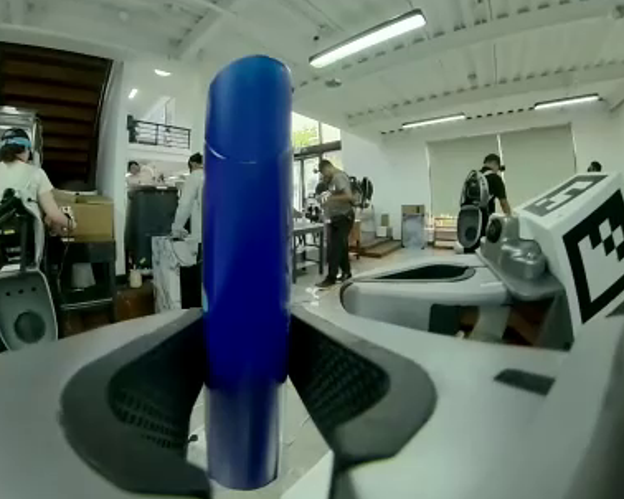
Between the blue bottle located at column 248, row 261 and the spot at pixel column 114, row 95, what's the distance (feet)? Tell me briefly. Answer: Best guess: 10.2 ft.
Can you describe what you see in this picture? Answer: A gripper with black fingers is holding a tall blue cylindrical object upright in a bright, white-walled workspace where several people are standing in the background.
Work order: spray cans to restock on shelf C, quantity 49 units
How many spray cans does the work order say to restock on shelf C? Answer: 49 units
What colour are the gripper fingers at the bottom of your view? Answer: Black
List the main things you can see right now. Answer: Cylindrical object, gripper fingers, people, black-and-white marker, cardboard box, ceiling lights
Is the blue bottle located at column 248, row 261 less than 0.12 ft out from the lens? Reply YES or NO. Answer: NO
The spot at pixel column 98, row 80 is less than 3 ft from camera, true? Reply YES or NO. Answer: NO
